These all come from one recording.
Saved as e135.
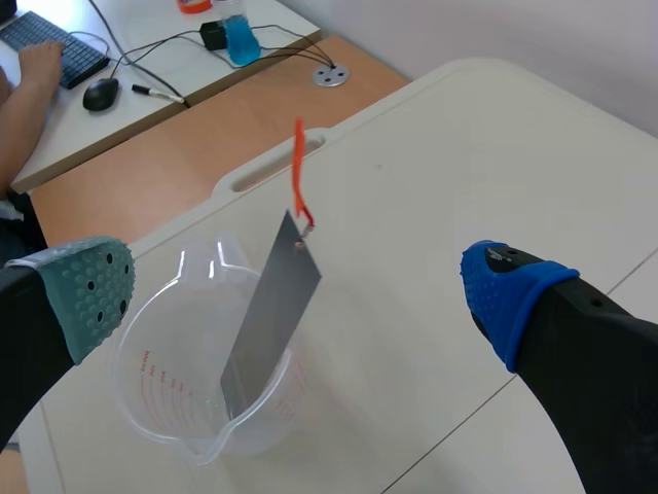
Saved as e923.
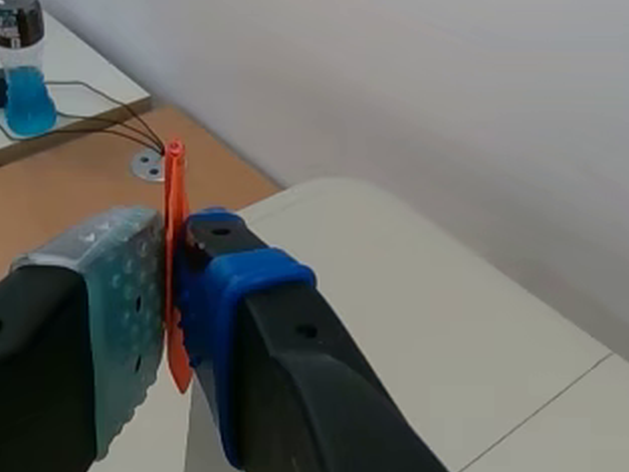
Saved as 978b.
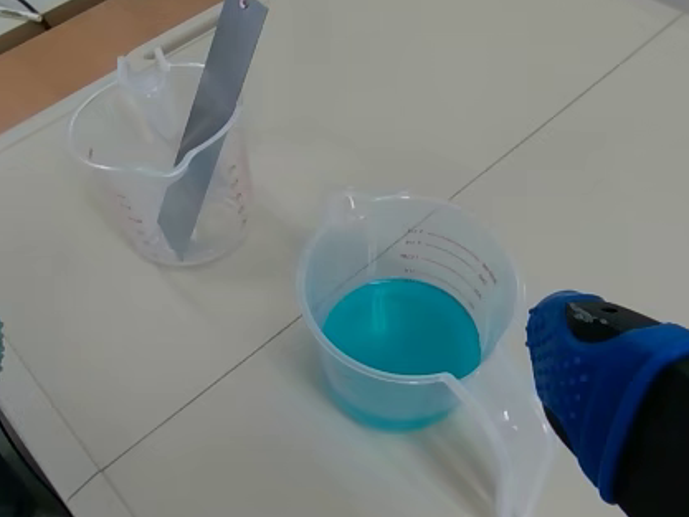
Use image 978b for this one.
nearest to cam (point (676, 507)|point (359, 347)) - point (676, 507)
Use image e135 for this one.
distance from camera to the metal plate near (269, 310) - 20.4 centimeters
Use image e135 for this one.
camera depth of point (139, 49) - 93.0 centimeters
